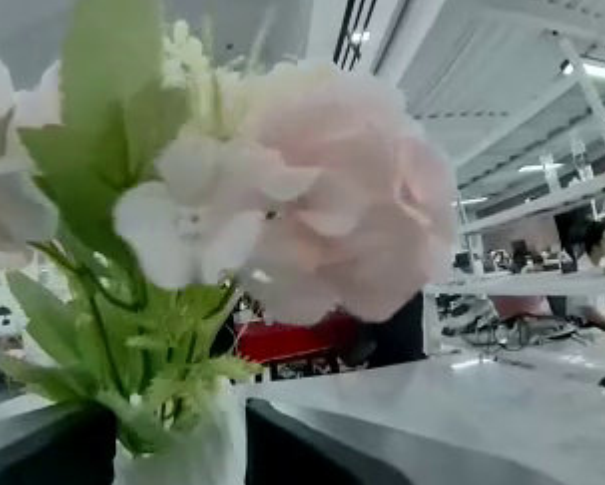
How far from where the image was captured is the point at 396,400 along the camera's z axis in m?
0.556

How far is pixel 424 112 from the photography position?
11.839ft

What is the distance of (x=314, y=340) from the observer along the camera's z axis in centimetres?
153.2

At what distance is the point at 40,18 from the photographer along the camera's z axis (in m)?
3.153

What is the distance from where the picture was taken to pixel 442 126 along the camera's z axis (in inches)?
155.68

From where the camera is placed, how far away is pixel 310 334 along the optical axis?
1.536 meters

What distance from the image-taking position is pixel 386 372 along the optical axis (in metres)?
0.728

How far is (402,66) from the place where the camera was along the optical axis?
230.0 cm

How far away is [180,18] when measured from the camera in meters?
4.587
